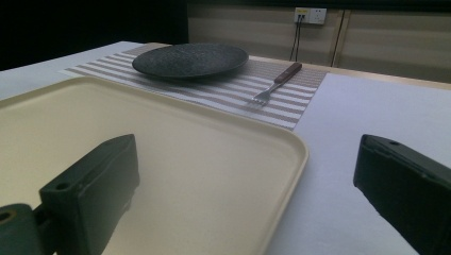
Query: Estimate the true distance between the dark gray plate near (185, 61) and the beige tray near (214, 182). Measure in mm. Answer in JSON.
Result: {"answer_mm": 323}
